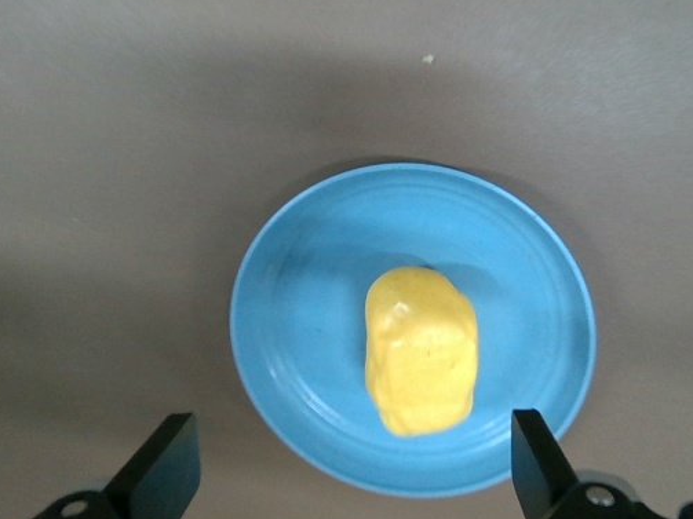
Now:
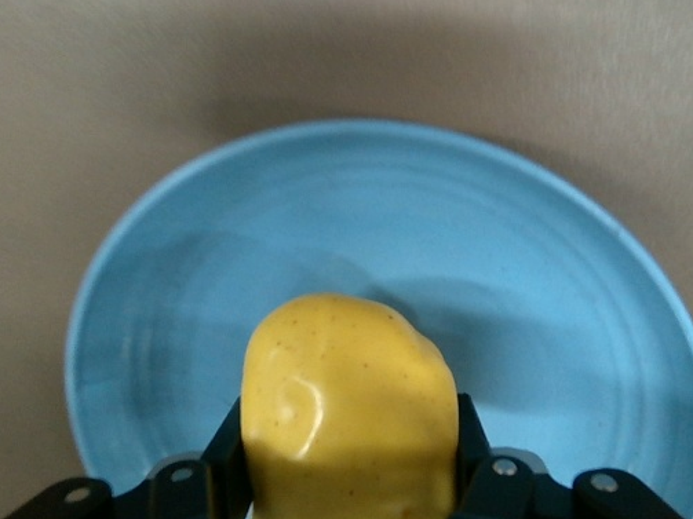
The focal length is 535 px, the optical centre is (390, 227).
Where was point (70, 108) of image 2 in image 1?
[236, 153]
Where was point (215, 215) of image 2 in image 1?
[320, 213]
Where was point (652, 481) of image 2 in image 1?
[567, 361]
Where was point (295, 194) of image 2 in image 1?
[366, 201]
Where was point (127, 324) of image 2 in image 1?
[266, 277]
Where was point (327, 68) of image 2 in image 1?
[384, 132]
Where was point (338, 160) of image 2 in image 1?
[390, 182]
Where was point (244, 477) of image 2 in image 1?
on the gripper
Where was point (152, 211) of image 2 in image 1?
[288, 211]
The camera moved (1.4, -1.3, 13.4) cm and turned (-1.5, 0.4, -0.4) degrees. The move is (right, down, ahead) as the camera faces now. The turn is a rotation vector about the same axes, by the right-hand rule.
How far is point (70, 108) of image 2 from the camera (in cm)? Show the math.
Same point in image 1: (236, 153)
Lens distortion: small
With the camera's turn undone = (236, 153) rotated by (1.5, -0.4, 0.4) degrees = (232, 137)
Disparity in x = 232 - 70 = 162 px
Pixels from centre = 232 - 390 = -158 px
Depth = (focal length * move right - pixels from centre * move ahead) / disparity = (535 * 1.4 - (-158) * 13.4) / 162 = (749 - (-2117.2)) / 162 = 2866.2 / 162 = 17.7 cm
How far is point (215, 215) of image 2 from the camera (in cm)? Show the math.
Same point in image 1: (320, 213)
Lens distortion: small
With the camera's turn undone = (320, 213) rotated by (1.5, -0.4, 0.4) degrees = (316, 198)
Disparity in x = 316 - 215 = 101 px
Pixels from centre = 316 - 390 = -74 px
Depth = (focal length * move right - pixels from centre * move ahead) / disparity = (535 * 1.4 - (-74) * 13.4) / 101 = (749 - (-991.6)) / 101 = 1740.6 / 101 = 17.2 cm
